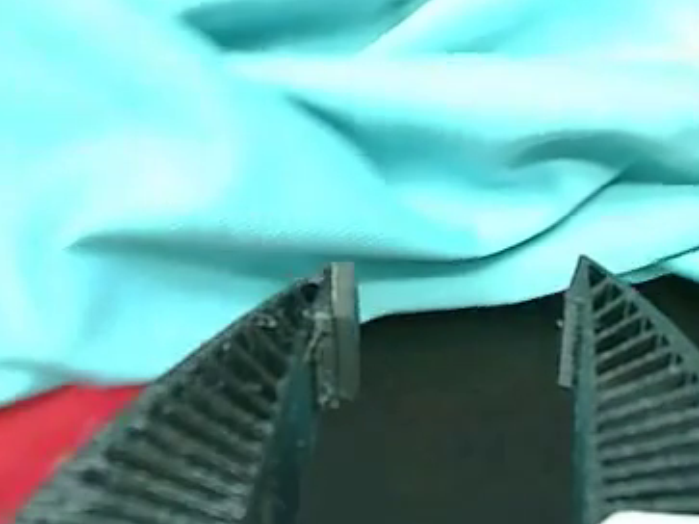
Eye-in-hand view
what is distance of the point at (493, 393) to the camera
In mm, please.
Estimated at 281 millimeters.

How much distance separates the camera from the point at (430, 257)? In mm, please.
Looks like 262 millimeters.

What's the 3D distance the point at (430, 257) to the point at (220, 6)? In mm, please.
Approximately 97 millimeters.

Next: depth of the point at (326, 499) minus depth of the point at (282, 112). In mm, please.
Around 47 millimeters deeper.

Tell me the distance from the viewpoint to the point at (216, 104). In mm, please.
The camera is 245 millimeters from the point at (216, 104).

